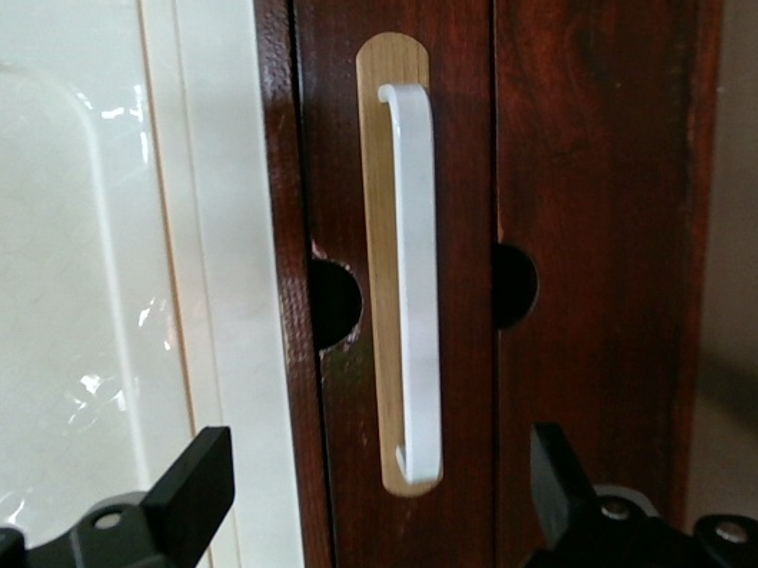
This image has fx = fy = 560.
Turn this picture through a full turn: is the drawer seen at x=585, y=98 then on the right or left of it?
right
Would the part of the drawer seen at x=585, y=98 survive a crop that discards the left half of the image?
yes
